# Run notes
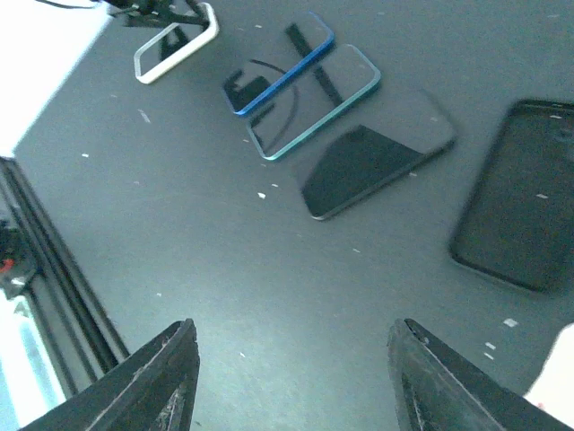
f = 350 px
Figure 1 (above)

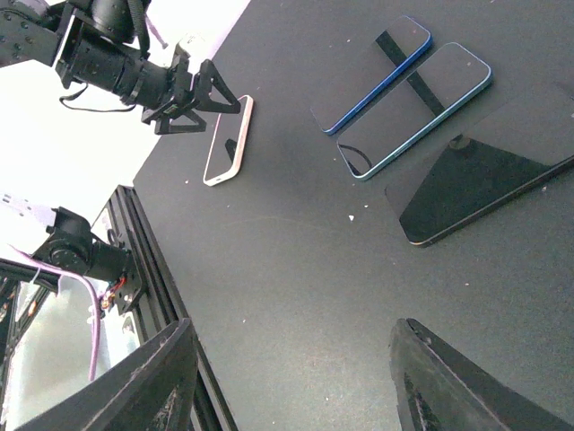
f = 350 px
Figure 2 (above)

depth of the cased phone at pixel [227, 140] 57.1 centimeters.
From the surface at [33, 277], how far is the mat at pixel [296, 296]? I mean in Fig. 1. Straight line: 42.7 centimeters.
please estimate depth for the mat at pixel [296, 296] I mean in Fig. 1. Its depth is about 31.8 centimeters.
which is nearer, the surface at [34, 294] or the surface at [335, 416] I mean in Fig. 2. Should be the surface at [335, 416].
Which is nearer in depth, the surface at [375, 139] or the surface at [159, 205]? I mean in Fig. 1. Should be the surface at [375, 139].
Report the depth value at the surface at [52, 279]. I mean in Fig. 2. Maybe 86.9 centimeters.
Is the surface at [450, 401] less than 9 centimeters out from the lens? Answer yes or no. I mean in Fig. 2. Yes
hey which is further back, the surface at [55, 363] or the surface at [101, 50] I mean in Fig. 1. The surface at [101, 50] is deeper.
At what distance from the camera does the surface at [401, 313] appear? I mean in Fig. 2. Estimated at 27.0 centimeters.
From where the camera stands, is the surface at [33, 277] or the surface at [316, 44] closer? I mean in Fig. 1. The surface at [316, 44], it seems.
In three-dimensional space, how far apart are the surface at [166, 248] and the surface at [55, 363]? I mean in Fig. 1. It's about 20.5 centimeters.
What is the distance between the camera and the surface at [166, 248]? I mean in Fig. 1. 41.4 centimeters or so.
